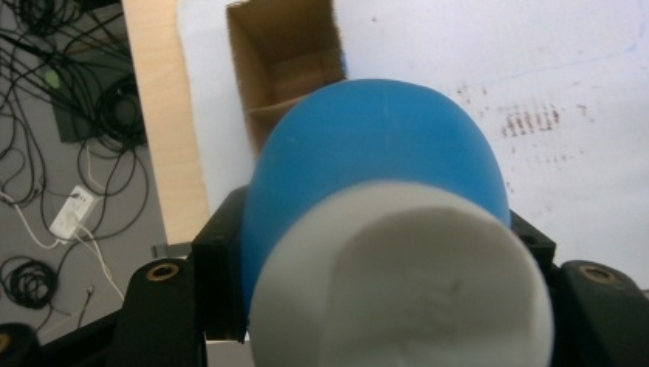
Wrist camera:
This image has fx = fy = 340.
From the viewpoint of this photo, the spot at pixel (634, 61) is 41.9 centimetres away.
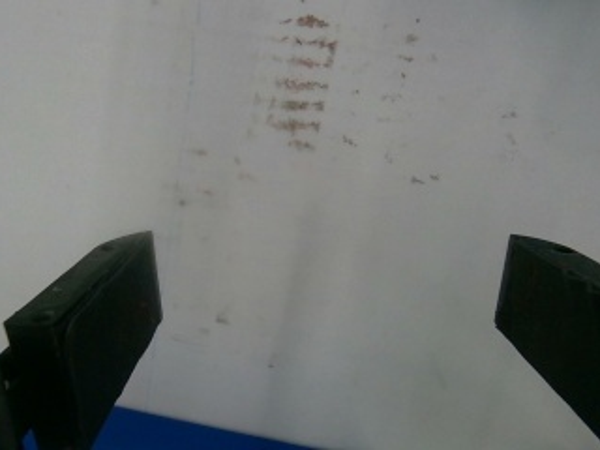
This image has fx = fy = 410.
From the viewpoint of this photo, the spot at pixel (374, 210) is 23.7 centimetres away.
